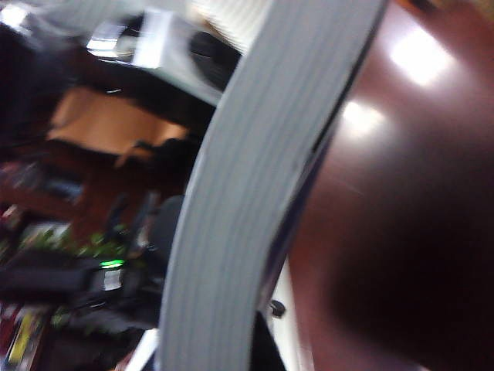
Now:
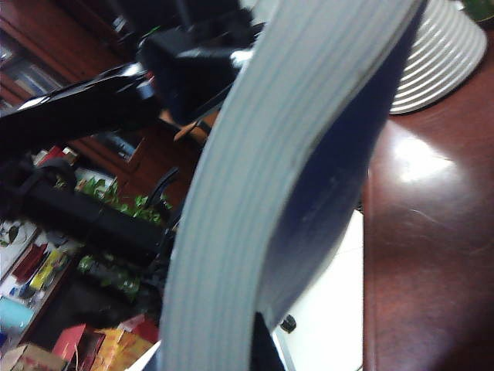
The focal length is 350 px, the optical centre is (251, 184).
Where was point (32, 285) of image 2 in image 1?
[12, 357]
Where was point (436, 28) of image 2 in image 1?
out of view
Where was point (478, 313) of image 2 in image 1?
[368, 226]
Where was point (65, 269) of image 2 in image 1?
[43, 330]
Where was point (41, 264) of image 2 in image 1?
[15, 335]
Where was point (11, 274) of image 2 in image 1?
out of view
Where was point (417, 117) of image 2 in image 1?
hidden
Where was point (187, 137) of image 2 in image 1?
[131, 160]
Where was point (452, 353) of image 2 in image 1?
[355, 274]
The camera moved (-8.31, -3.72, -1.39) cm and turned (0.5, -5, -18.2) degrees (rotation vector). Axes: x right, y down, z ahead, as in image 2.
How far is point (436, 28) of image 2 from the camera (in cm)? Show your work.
Match in image 1: out of view, so can't triangulate
Depth by eye ≈ 44.7 cm
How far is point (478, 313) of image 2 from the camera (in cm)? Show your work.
Match in image 1: (368, 226)
Lens distortion: small
With the camera's turn undone = (368, 226) rotated by (-0.5, 5, 18.2) degrees = (382, 271)
Parallax in x = 382 − 478 = -96 px
Pixels from centre = 382 − 251 = 131 px
Depth = (focal length × move right − pixels from centre × move ahead) ÷ parallax = (350 × (-8.31) − 131 × (-1.39)) ÷ (-96) = (-2908.5 − (-182.09)) ÷ (-96) = -2726.41 ÷ (-96) = 28.4 cm
